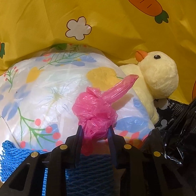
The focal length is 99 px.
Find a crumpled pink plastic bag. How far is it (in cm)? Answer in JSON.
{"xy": [95, 108], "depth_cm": 11.4}
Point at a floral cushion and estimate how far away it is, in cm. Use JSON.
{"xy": [31, 95], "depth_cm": 17.1}
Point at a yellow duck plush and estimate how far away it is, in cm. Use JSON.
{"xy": [157, 76], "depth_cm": 19.5}
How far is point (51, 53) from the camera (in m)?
0.252
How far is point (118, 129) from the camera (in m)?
0.133
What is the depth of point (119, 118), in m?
0.143
